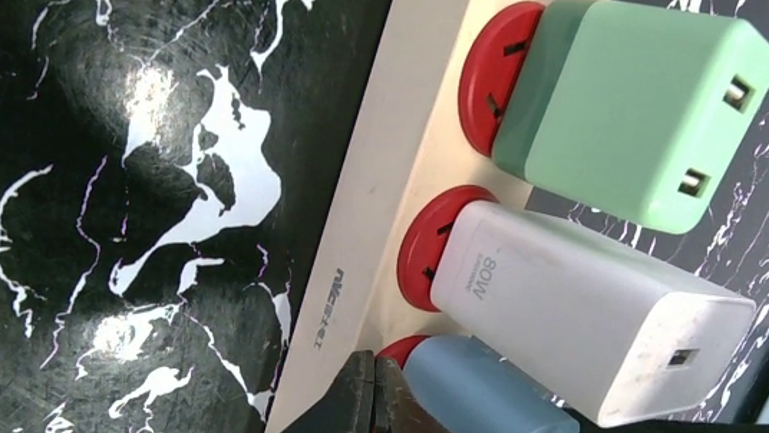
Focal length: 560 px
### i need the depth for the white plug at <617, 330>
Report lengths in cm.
11.2 centimeters

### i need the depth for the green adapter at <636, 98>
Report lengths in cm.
10.9 centimeters

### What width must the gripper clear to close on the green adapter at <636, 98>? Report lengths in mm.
49 millimeters

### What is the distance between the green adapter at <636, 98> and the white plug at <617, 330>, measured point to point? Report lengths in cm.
4.6 centimeters

